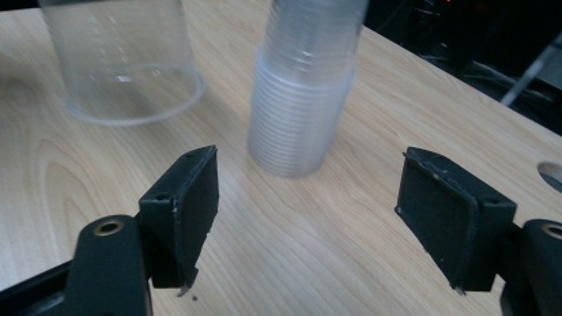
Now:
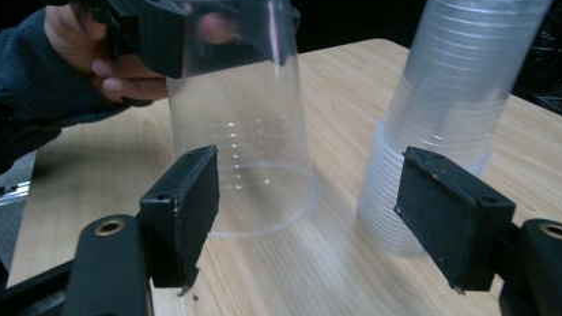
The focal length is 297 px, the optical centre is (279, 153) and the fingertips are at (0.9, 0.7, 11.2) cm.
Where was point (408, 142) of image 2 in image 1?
[285, 63]
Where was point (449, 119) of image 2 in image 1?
[317, 35]
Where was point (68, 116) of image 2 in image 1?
out of view
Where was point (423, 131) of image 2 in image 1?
[296, 49]
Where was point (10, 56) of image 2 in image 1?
out of view
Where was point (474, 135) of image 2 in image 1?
[339, 52]
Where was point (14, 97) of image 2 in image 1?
out of view
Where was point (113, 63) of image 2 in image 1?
out of view
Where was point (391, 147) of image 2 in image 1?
[271, 71]
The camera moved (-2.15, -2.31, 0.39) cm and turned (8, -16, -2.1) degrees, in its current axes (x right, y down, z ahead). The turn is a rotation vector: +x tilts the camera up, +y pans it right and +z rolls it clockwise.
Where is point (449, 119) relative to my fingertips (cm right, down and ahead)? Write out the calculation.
In image 1: (317, 35)
Lens distortion: small
Corrected for the turn = (317, 35) rotated by (-8, 16, 2.1) degrees = (407, 77)
Disparity in x = 407 - 449 = -42 px
Pixels from centre = 407 - 279 = 128 px
Depth = (focal length × move right - pixels from centre × move ahead) / disparity = (297 × (-2.15) - 128 × 0.39) / (-42) = (-638.55 - 49.92) / (-42) = -688.47 / (-42) = 16.4 cm
Right of the camera = (x - centre x) × depth / focal length = (449 - 279) × 16.4 / 297 = 9.4 cm
Down from the camera = (y - centre y) × depth / focal length = (119 - 153) × 16.4 / 297 = -1.9 cm
From the fingertips = (right, down, depth) - fingertips = (9.4, -1.9, 16.4) - (0.9, 0.7, 11.2) = (8.5, -2.6, 5.2) cm
If I closed now, would that point be between the fingertips? no
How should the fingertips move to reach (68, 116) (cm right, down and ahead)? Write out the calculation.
In image 1: out of view, so can't triangulate
Depth by eye ≈ 23.3 cm
Right of the camera ≈ -16.8 cm
Down from the camera ≈ -2.9 cm
From the fingertips = (right, down, depth) - fingertips = (-16.8, -2.9, 23.3) - (0.9, 0.7, 11.2) = (-17.7, -3.6, 12.1) cm
If I closed now, would that point be between the fingertips? no
